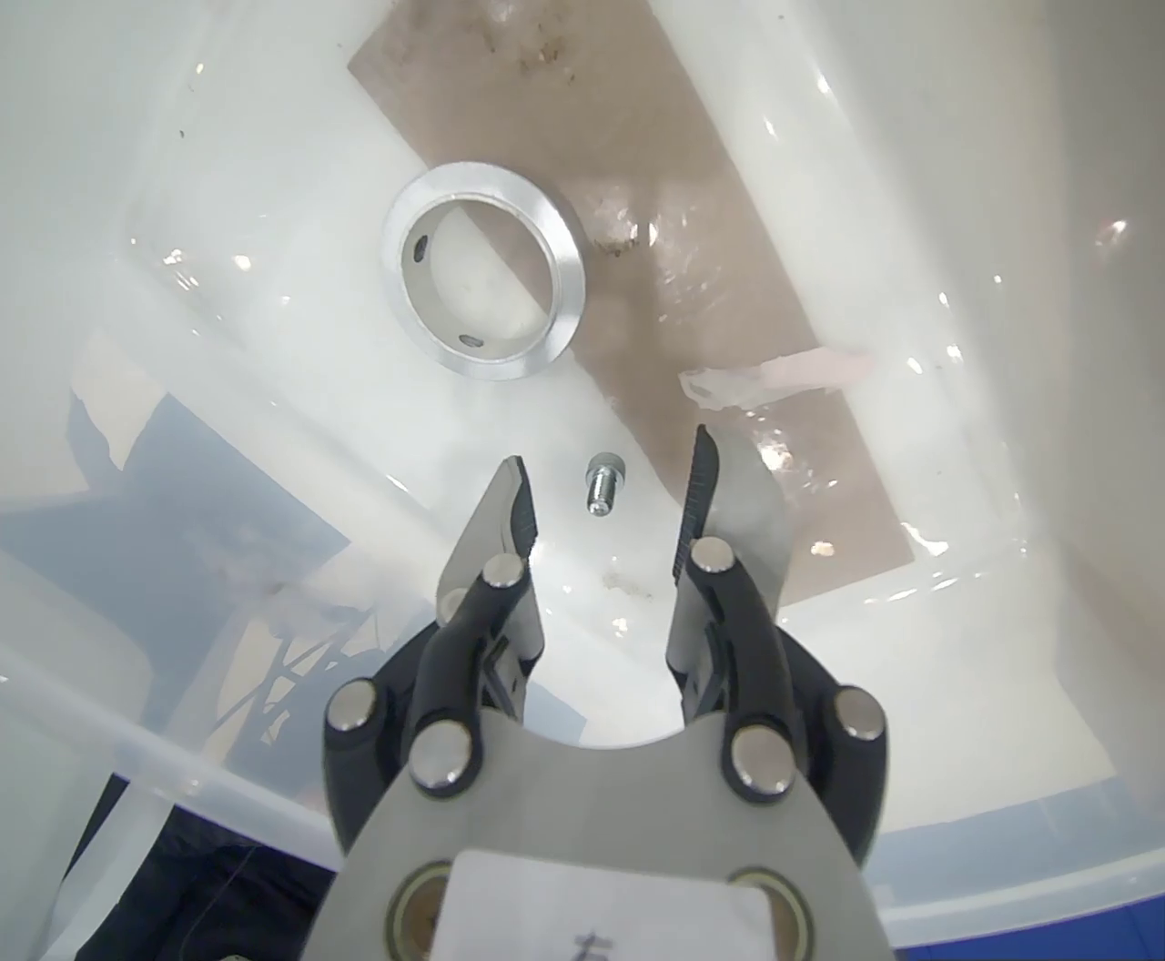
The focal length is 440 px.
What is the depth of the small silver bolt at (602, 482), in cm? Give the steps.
Real span ≈ 2.1 cm
Endpoints: (594, 515), (611, 453)
Span in the image = √((611 - 594)² + (515 - 453)²) = 64 px
Depth = focal length × real span / span in the image = 440 × 2.1 / 64 = 14.4 cm
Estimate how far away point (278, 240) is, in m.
0.11
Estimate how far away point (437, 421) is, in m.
0.14
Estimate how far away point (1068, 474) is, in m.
0.13
